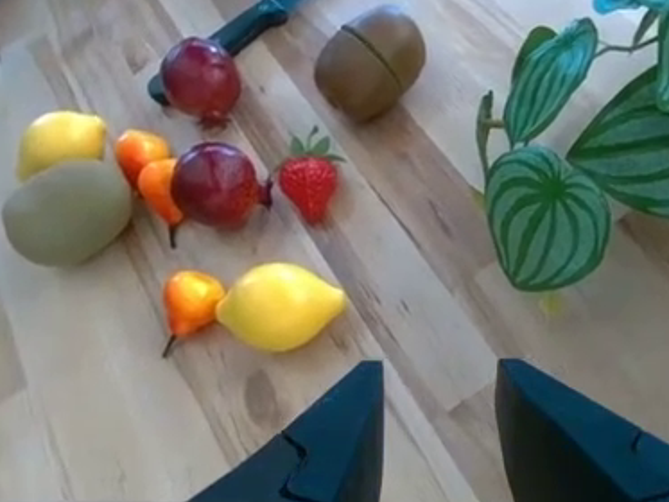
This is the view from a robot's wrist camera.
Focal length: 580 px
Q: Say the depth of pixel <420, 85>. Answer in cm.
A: It's 35.2 cm away.
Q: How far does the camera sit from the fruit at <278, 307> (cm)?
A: Depth: 28.0 cm.
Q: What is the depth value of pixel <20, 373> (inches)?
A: Roughly 13.9 in.
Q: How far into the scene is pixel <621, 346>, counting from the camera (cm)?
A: It's 25.3 cm away.
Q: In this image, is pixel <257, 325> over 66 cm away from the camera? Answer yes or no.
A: no
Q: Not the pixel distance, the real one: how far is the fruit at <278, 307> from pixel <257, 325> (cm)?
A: approx 1.4 cm
